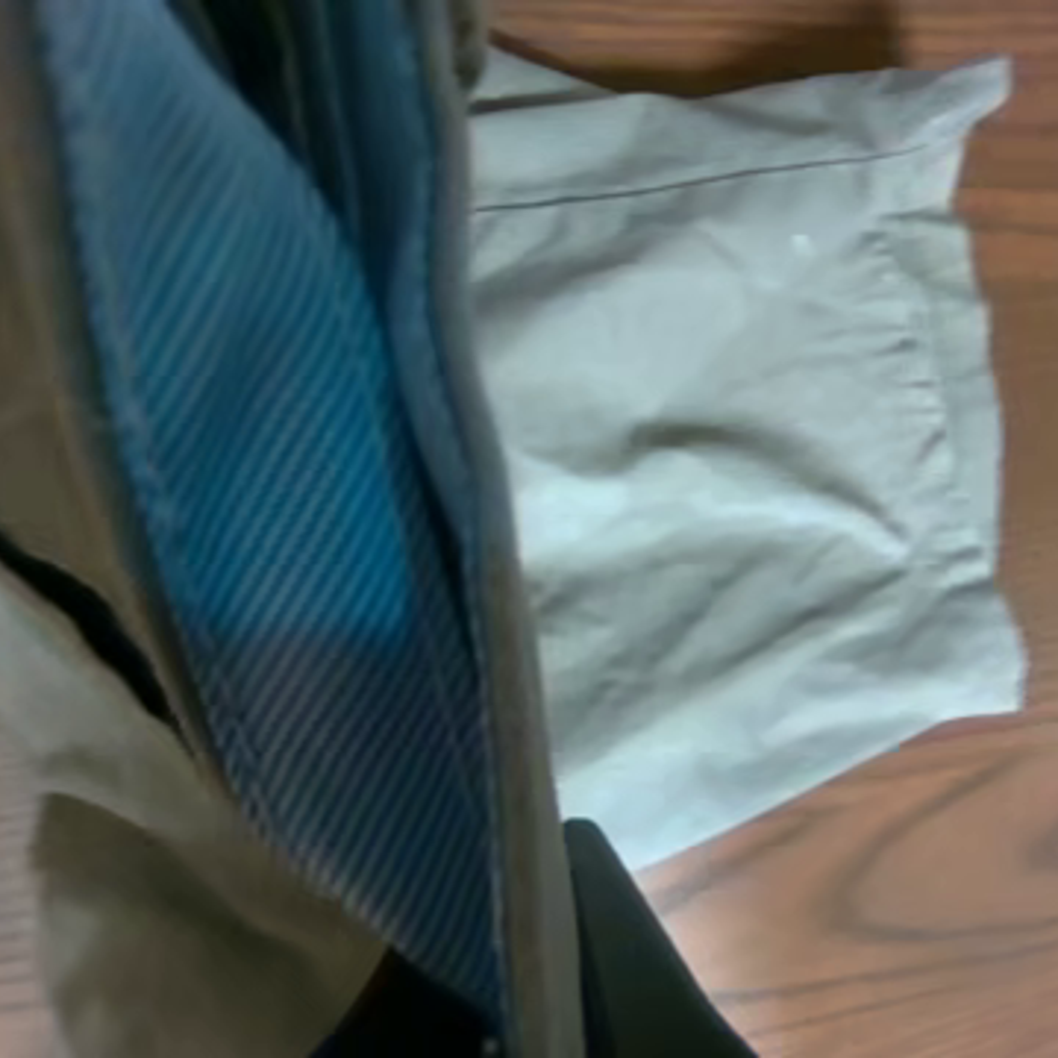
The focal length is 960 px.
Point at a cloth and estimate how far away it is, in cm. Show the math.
Pixel: (730, 304)
Edge pixels: (737, 95), (755, 812)
Size in pixels = √((755 - 737)² + (812 - 95)²) = 717 px
Real size ≈ 24.2 cm
Distance = focal length · real size / size in pixels = 960 · 24.2 / 717 = 32.4 cm
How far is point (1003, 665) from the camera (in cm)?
36.2
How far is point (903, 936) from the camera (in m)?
0.38
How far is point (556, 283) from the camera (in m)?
0.29
